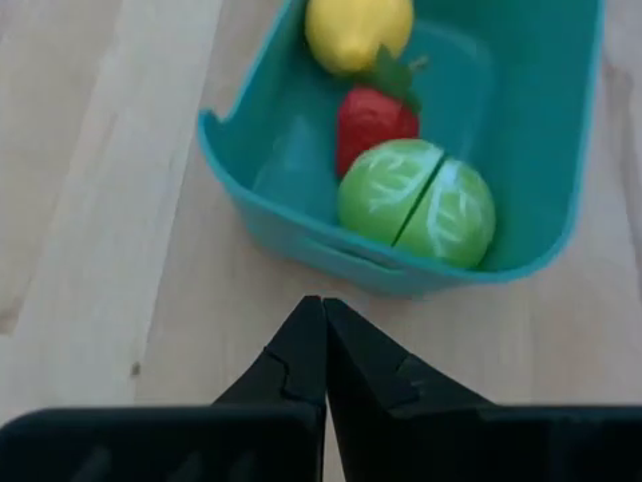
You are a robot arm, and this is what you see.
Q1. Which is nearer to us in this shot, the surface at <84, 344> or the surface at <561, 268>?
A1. The surface at <84, 344>

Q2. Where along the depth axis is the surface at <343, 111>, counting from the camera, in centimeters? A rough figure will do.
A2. 16 cm

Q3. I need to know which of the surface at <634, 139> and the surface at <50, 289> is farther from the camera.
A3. The surface at <634, 139>

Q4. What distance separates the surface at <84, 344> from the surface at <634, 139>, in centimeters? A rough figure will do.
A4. 24 cm

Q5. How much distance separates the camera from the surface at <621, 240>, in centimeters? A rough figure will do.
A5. 19 cm

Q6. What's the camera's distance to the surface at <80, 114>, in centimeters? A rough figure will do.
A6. 17 cm

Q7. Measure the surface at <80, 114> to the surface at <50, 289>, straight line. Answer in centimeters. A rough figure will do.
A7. 7 cm

